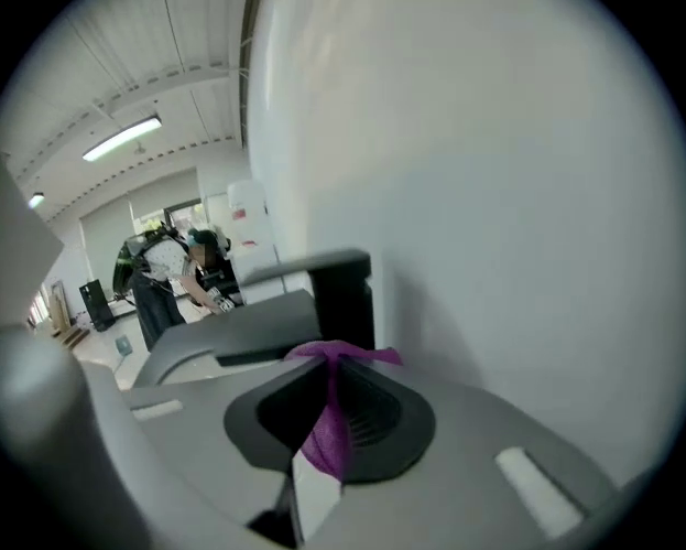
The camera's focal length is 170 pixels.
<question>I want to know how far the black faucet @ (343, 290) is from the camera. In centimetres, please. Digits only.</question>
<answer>14.0</answer>
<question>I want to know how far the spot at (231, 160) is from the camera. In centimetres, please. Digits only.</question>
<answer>254.9</answer>
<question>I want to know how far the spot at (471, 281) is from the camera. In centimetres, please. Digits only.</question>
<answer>8.9</answer>
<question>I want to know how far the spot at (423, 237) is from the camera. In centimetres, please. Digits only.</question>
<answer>11.4</answer>
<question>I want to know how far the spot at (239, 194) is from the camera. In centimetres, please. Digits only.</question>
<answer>92.3</answer>
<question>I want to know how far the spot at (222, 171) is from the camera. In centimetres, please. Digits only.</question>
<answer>254.9</answer>
